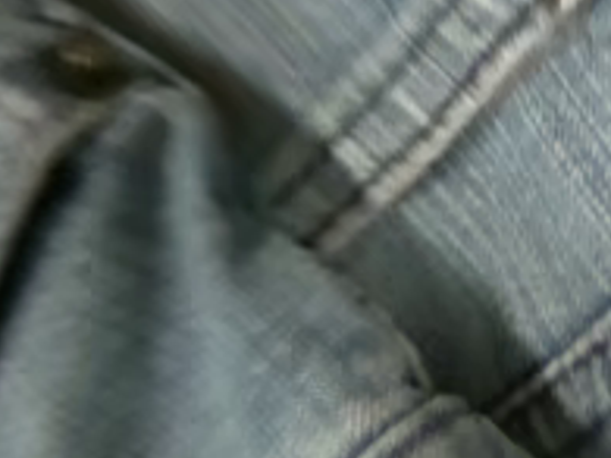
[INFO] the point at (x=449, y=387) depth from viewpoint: 12.6cm.
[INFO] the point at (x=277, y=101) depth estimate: 13.3cm.
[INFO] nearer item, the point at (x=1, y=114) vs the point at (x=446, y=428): The point at (x=446, y=428).
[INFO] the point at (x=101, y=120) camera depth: 14.3cm.
